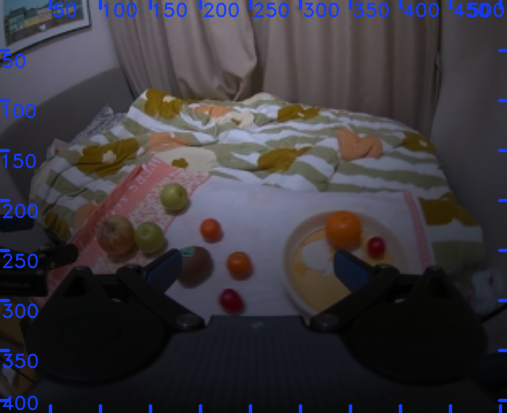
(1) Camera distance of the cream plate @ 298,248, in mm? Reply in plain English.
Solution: 364 mm or so.
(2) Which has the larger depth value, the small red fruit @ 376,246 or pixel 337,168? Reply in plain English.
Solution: Pixel 337,168.
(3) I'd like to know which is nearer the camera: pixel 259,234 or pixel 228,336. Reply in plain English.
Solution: Pixel 228,336 is closer to the camera.
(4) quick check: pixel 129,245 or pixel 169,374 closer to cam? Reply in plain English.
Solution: That's pixel 169,374.
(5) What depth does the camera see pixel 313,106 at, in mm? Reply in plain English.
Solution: Estimated at 1467 mm.
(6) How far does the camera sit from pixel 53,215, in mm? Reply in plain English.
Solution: About 782 mm.
